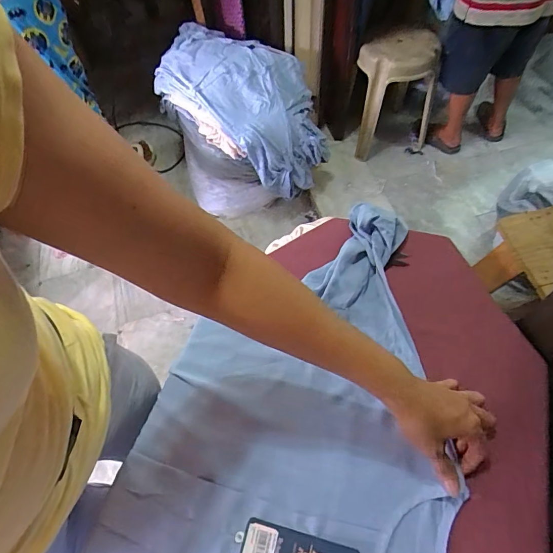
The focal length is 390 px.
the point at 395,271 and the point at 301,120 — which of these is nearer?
the point at 395,271

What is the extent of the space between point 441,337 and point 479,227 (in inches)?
52.05

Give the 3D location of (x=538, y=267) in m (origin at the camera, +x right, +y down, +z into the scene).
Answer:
(0.628, -0.022, 0.937)

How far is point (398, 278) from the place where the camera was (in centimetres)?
57.8

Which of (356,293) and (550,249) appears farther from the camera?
(550,249)

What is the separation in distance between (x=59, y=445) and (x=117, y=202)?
0.244 metres

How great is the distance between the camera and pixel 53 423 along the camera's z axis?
1.122ft

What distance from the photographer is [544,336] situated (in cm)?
48.1

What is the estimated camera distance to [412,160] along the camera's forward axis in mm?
1769

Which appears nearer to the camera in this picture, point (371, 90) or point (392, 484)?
point (392, 484)

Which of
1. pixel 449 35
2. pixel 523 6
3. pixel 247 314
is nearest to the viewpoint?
pixel 247 314

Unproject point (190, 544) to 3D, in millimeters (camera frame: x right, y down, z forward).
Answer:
(-93, 289, 421)

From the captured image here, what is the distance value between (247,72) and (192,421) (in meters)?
1.288

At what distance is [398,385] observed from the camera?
0.370 m

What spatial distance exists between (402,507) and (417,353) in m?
0.175

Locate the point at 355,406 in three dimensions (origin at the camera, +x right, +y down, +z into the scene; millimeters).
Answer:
(98, 160, 482)

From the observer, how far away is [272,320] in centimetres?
34.8

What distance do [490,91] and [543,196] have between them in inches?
27.09

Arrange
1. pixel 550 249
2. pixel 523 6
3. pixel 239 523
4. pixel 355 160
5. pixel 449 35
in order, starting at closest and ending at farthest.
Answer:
pixel 239 523 < pixel 550 249 < pixel 523 6 < pixel 449 35 < pixel 355 160

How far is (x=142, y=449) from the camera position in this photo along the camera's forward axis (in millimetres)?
487

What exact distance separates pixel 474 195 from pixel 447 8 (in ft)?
2.338

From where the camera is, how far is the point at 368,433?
18.25 inches

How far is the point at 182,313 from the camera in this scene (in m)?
1.514
